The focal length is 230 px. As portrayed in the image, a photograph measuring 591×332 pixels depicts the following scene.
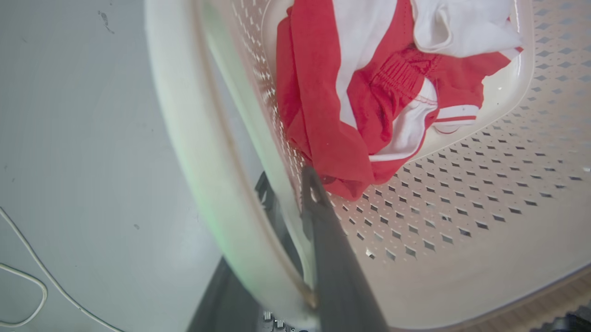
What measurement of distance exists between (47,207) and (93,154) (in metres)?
0.162

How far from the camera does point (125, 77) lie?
416 millimetres

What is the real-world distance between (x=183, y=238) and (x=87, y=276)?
0.248 metres

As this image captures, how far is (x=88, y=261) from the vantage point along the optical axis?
0.487 metres

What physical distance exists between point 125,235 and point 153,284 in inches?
5.38

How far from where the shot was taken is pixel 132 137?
0.443 m

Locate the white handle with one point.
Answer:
[194, 152]

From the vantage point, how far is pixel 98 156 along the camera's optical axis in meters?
0.443

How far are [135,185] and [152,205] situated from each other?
0.181 feet

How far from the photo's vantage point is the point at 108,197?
464mm

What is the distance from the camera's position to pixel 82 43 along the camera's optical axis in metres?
0.389

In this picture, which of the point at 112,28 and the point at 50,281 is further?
the point at 50,281

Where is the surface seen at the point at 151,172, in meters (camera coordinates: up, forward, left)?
(-0.028, 0.464, 0.297)

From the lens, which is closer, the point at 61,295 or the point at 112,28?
the point at 112,28

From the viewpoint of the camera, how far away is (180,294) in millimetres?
526

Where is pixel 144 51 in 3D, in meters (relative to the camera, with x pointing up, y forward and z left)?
(0.199, 0.408, 0.279)

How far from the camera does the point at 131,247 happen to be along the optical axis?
49.4cm

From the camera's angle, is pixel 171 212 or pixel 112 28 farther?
pixel 171 212
